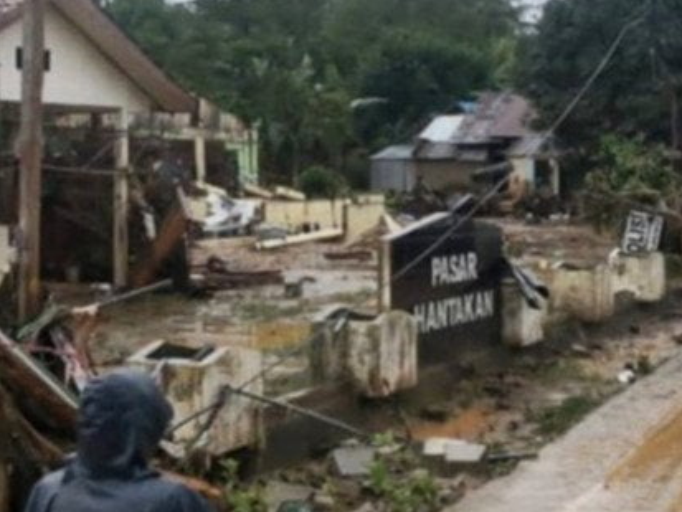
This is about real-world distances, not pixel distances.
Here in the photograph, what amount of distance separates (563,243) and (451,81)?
89.6ft

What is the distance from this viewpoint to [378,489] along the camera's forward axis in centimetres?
989

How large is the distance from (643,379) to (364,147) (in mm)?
40670

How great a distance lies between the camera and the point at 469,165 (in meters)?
51.1

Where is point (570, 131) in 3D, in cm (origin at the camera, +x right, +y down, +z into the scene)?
(616, -335, 4033)

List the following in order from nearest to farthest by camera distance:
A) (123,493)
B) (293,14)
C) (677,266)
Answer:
1. (123,493)
2. (677,266)
3. (293,14)

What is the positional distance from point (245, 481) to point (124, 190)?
36.2 ft

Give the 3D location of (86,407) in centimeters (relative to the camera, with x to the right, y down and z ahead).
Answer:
(-61, 36, 366)

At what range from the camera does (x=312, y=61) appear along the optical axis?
58.5 metres

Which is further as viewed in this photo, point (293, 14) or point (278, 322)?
point (293, 14)

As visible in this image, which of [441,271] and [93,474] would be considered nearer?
[93,474]

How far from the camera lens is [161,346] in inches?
426

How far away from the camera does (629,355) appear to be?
16420 mm

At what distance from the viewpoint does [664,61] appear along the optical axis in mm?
36612

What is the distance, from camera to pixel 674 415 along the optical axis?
41.2 feet

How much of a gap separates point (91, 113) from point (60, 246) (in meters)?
2.21

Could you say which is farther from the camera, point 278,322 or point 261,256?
point 261,256

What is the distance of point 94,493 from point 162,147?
768 inches

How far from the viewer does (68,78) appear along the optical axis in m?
20.5

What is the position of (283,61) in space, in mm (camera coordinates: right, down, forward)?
(-2113, -7106, 55399)

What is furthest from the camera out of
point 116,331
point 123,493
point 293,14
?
point 293,14

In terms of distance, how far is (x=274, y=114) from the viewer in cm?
4681

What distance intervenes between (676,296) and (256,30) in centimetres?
4279
